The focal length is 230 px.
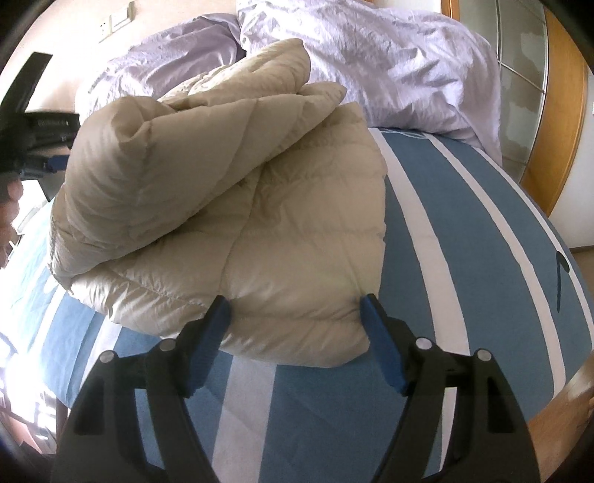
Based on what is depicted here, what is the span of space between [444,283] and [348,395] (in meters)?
0.110

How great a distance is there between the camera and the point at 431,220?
0.649 ft

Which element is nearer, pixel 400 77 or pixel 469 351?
pixel 469 351

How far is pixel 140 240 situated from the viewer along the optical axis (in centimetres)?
9.4

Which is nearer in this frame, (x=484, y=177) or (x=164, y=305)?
(x=164, y=305)

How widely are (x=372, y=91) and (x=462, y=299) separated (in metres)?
0.381

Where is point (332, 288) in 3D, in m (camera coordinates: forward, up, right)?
(0.104, -0.022, 0.016)

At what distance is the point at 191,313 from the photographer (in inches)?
4.14

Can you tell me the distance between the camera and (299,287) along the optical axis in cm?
10.3

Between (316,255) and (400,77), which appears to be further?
(400,77)

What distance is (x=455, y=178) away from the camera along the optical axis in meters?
0.262

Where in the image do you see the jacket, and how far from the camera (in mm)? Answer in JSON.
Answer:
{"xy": [241, 208], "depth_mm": 128}

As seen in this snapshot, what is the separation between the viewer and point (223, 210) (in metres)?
0.125

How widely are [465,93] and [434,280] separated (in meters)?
0.442

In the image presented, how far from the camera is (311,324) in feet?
0.342

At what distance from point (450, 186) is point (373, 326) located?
25.3 cm

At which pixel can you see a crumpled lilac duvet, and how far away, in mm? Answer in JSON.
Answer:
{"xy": [390, 63], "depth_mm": 318}

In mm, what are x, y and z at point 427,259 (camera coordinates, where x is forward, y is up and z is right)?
(165, -15, 106)

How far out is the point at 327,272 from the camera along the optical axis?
107 mm
